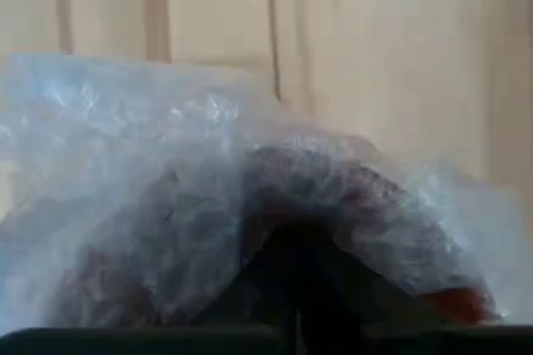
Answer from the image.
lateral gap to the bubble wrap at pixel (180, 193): left: 3.6 centimetres
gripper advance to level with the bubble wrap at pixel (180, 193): 1.5 centimetres
